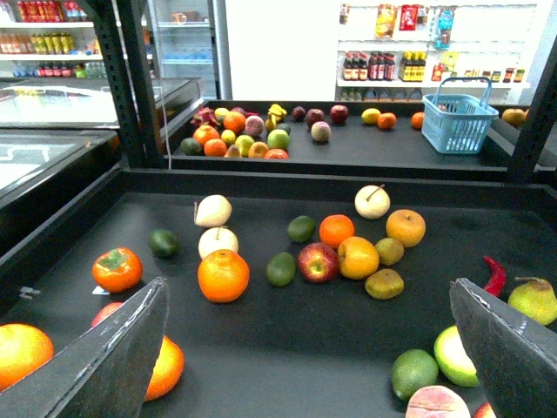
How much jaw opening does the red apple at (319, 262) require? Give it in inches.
roughly 3.2in
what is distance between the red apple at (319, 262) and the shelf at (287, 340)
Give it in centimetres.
roughly 17.4cm
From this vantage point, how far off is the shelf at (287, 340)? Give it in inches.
roughly 23.6in
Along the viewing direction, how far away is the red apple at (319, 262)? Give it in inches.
roughly 27.7in
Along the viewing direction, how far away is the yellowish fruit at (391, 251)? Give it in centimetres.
roughly 75.0cm
